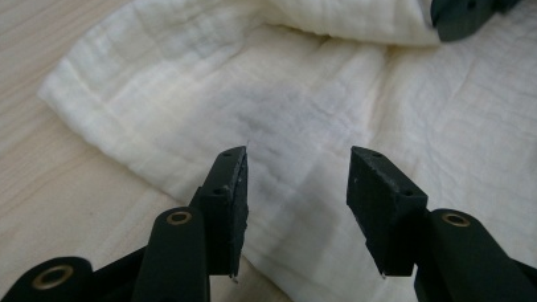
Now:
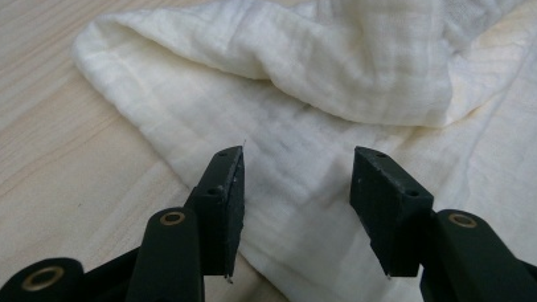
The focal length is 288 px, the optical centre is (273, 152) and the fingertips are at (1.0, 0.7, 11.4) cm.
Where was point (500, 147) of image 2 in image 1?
[464, 151]
